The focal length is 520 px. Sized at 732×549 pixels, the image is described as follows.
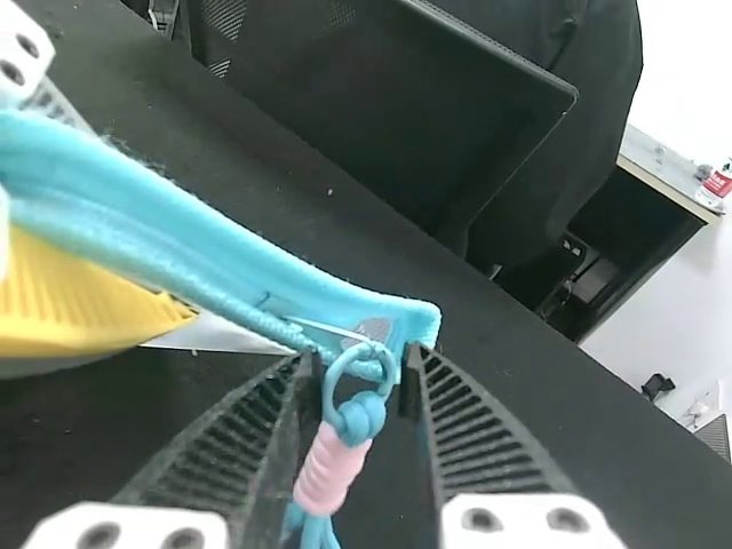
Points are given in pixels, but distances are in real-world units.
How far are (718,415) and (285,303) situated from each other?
0.844m

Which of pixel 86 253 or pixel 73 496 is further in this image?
pixel 73 496

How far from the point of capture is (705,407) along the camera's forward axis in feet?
2.625

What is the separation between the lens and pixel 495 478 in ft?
0.285

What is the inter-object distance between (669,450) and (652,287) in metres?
0.705

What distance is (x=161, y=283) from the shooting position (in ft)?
0.418

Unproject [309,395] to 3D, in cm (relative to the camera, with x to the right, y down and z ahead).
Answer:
(-1.2, 3.0, 12.2)

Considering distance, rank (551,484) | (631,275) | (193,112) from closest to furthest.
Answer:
(551,484) → (193,112) → (631,275)

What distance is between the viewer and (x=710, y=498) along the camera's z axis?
363 mm

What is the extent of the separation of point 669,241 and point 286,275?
3.399 ft

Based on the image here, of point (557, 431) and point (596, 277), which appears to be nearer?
point (557, 431)

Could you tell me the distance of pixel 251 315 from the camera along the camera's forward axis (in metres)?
0.138

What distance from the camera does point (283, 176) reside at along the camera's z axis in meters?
0.450

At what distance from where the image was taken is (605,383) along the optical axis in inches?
16.33

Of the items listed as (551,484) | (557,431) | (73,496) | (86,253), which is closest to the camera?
(551,484)

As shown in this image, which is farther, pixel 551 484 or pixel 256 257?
pixel 256 257

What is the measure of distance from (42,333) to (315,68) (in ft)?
1.512

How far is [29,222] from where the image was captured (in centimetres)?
11.0

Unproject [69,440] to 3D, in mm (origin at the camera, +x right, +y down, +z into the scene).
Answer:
(-124, 74, 223)

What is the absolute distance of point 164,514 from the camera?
7.3 centimetres

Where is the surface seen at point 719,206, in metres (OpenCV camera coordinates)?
(0.639, -0.110, 0.919)

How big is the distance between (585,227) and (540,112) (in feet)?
2.644

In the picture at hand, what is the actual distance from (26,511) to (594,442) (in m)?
0.331
